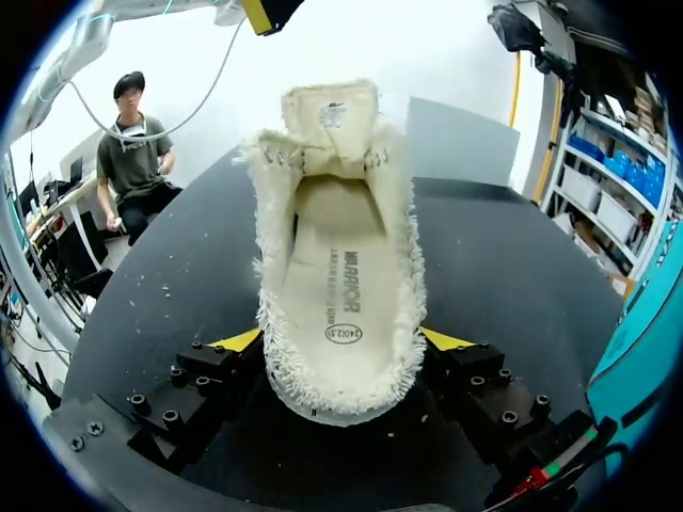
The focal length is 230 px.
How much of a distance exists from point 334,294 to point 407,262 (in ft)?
0.140

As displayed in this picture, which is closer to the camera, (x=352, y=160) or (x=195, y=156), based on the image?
(x=352, y=160)

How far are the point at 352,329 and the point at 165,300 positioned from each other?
0.465 feet

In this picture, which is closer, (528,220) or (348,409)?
(348,409)

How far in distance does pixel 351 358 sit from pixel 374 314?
27mm

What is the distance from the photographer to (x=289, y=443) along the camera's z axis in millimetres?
74

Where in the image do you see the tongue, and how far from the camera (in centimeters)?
(329,112), 13.6 centimeters

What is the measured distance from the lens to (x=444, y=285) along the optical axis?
0.161 m

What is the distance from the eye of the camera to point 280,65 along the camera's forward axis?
3.309 ft

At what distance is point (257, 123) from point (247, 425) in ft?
5.130

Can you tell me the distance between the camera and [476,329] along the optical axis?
0.420 feet

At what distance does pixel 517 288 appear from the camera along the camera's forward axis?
0.158 m

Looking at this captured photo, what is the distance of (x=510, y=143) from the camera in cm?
33.7

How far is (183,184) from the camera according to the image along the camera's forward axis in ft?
4.386

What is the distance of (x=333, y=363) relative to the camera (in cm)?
9.2

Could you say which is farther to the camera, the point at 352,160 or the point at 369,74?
the point at 369,74

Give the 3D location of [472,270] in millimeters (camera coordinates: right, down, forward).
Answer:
(114, 15, 176)

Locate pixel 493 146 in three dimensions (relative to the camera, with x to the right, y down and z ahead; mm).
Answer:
(301, -215, 340)
